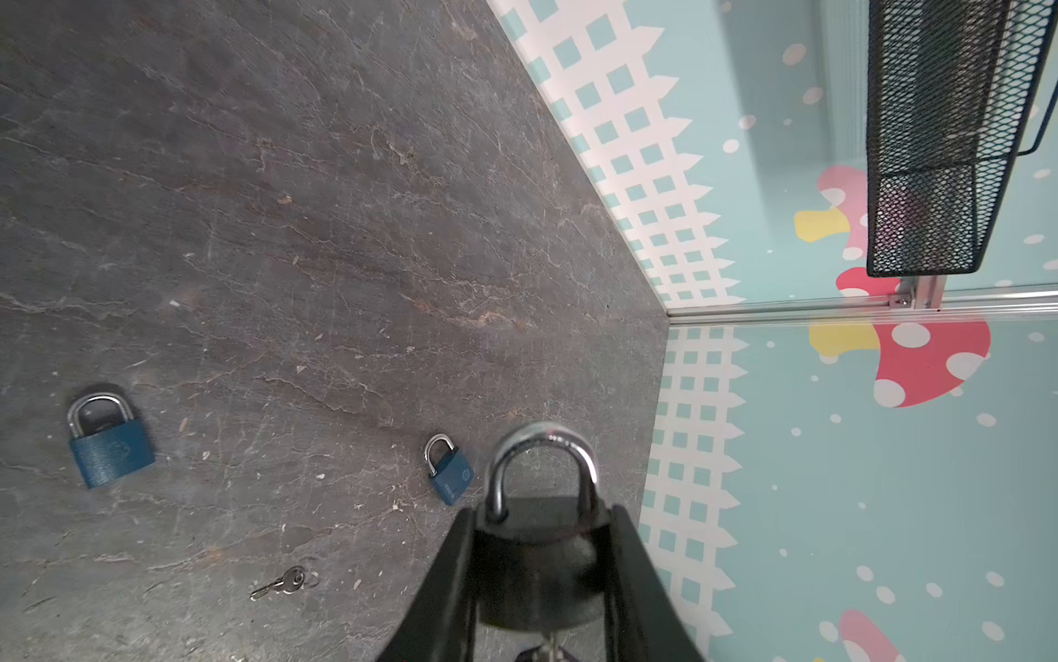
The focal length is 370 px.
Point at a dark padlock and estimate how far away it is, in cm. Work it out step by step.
Location: (541, 539)
Endpoints: (476, 523), (607, 530)
Size in pixels = √((607 - 476)² + (530 - 523)²) = 131 px
Physical size ≈ 2.9 cm
Distance from the camera = focal length × physical size / size in pixels = 370 × 2.9 / 131 = 8.2 cm
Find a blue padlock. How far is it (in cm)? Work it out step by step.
Location: (453, 474)
Endpoints: (427, 443), (464, 491)
Size in pixels = √((464 - 427)² + (491 - 443)²) = 61 px
Physical size ≈ 5.7 cm
Distance from the camera = focal length × physical size / size in pixels = 370 × 5.7 / 61 = 34.6 cm
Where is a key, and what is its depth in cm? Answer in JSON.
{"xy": [292, 580], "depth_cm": 25.5}
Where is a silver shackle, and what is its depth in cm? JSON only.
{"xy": [527, 435], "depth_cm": 8.6}
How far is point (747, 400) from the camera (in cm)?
74.0
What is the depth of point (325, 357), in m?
0.28
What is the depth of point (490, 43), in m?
0.43
